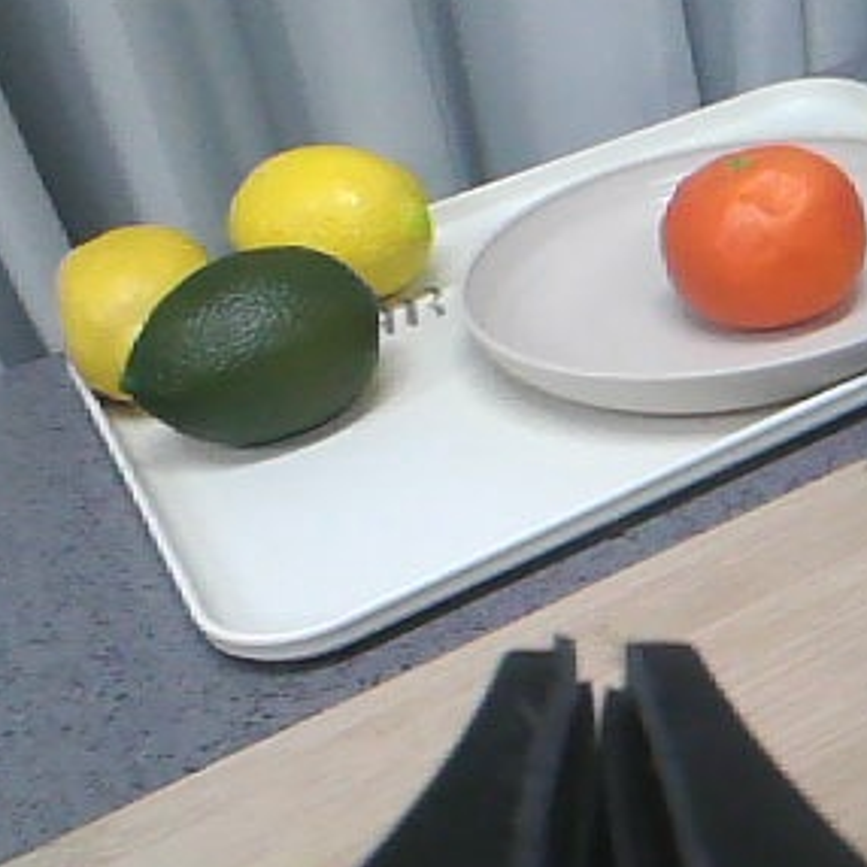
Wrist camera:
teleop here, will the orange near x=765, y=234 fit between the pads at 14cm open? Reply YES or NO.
YES.
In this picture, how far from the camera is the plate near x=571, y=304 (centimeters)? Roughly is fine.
57cm.
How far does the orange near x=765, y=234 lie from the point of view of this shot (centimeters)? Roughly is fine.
48cm.
